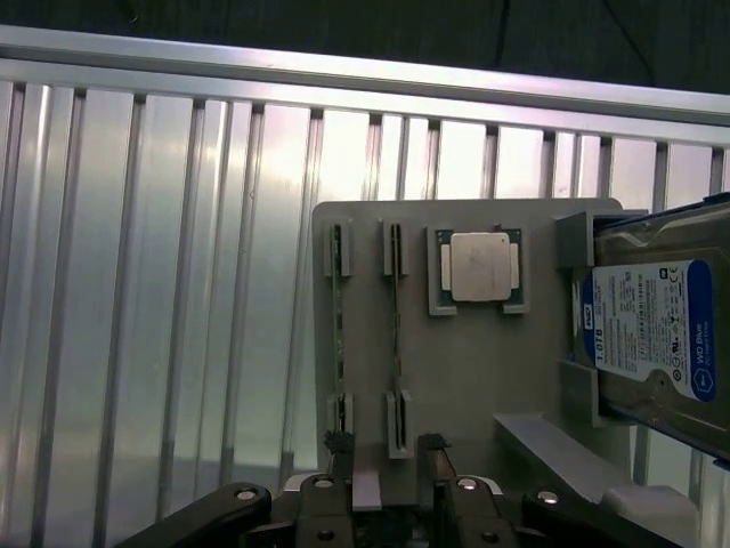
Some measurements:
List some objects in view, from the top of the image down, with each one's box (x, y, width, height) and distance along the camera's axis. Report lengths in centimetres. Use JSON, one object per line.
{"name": "gray plastic holder", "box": [555, 210, 92, 59], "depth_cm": 27.3}
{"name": "gray plastic holder", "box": [323, 217, 29, 60], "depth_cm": 27.2}
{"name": "gray plastic holder", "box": [558, 360, 75, 68], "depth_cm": 27.3}

